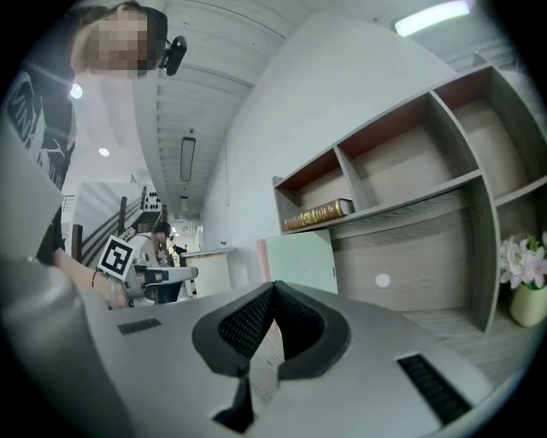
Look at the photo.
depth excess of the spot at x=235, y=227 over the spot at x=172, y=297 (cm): 116.7
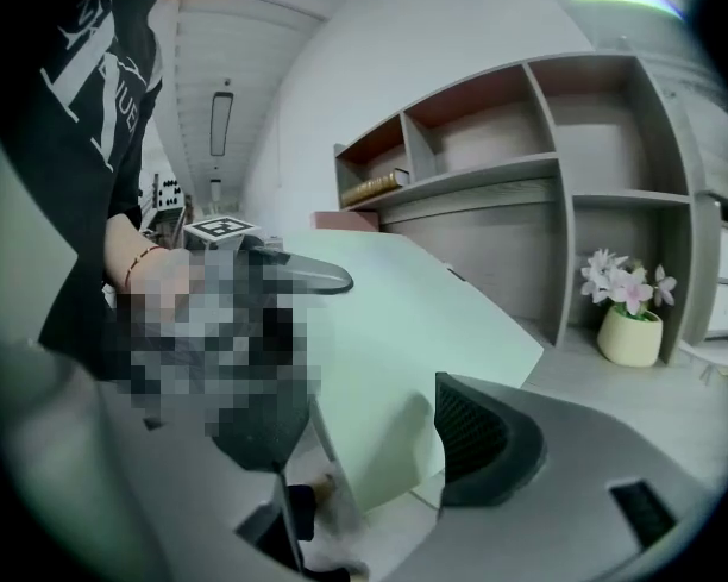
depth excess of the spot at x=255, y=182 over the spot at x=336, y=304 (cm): 202.5
